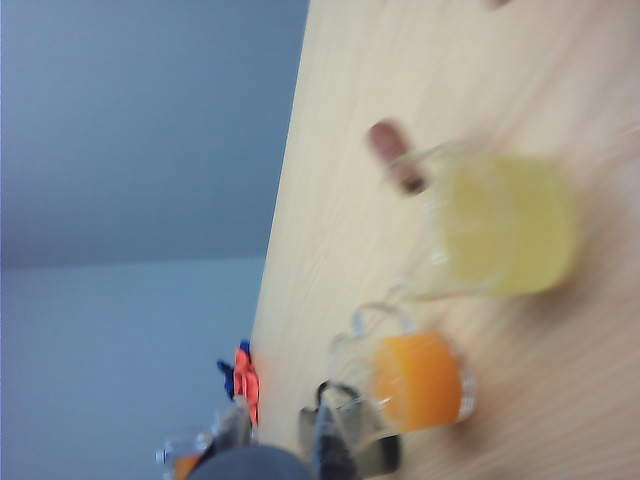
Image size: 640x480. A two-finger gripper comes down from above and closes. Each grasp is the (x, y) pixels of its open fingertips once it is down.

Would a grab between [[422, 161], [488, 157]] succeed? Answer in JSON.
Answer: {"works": false, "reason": "finger_hits_object"}

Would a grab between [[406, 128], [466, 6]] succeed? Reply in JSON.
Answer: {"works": false, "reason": "slips"}

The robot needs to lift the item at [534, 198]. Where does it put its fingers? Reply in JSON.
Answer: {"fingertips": [[462, 131], [498, 313]]}

